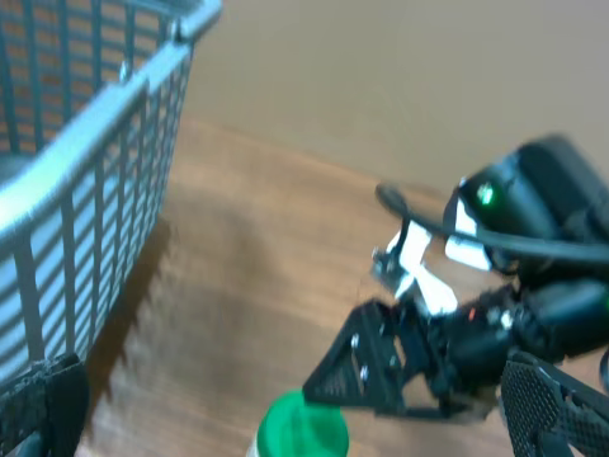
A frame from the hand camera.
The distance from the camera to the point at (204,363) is 41 cm.
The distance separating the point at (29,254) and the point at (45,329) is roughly 7 cm.
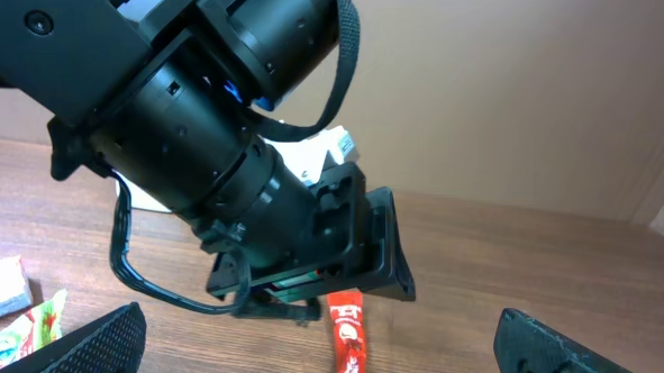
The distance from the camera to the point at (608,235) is 58 cm.
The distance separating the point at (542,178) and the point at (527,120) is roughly 11 cm.
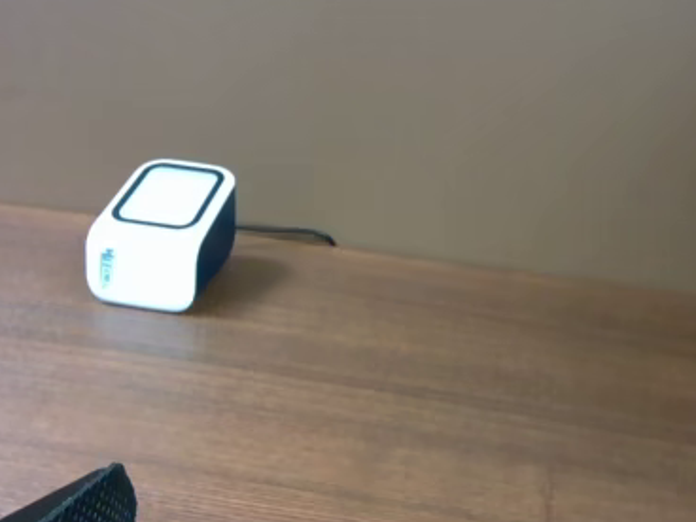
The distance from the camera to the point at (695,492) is 34 cm.
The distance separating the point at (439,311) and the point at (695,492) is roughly 25 cm.
